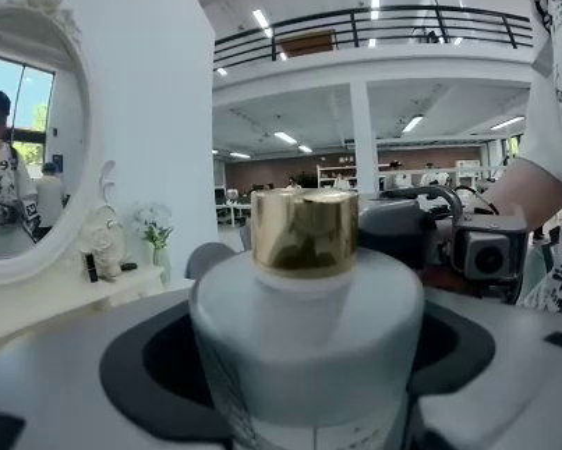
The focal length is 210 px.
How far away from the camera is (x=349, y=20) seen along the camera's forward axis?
6.818ft

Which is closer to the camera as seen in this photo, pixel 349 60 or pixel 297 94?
pixel 349 60

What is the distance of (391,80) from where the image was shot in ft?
6.747

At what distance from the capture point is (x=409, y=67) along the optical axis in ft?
6.333

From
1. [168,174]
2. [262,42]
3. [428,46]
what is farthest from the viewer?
[262,42]

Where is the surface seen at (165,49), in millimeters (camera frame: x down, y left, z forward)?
(-692, 508, 634)

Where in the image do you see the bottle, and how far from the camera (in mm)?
[310, 355], 61 mm

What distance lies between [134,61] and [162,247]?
0.650 m

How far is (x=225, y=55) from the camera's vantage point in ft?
9.040

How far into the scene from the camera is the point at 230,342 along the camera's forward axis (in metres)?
0.067

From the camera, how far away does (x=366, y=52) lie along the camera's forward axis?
1.964 m

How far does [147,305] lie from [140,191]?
73.9cm

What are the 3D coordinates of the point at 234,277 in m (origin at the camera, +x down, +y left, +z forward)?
(0.022, 0.019, 0.088)

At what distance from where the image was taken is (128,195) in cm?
62.0

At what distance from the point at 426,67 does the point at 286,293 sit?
3.300 meters

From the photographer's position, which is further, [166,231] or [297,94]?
[297,94]

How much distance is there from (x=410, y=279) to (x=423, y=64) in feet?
10.734

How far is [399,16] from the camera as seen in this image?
1895 millimetres
